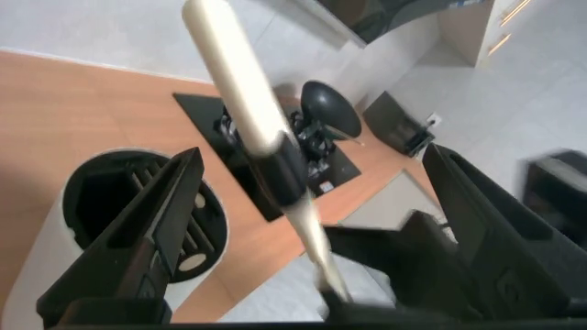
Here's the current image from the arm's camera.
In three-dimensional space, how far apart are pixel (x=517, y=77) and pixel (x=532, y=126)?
28.8 cm.
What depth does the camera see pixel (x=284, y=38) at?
98.3 cm.
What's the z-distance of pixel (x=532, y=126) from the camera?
165.5 cm.
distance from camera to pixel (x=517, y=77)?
166.9 cm.
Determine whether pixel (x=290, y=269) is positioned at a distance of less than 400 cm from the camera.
Yes.
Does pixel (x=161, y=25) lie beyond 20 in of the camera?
Yes.
